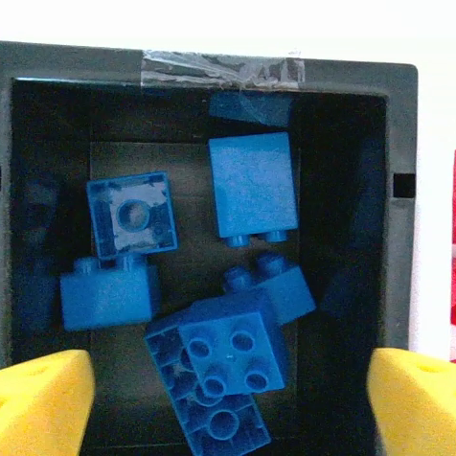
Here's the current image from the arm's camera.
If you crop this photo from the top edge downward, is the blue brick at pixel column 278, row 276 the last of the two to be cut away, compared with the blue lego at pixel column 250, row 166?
yes
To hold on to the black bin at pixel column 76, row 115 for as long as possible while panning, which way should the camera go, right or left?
left
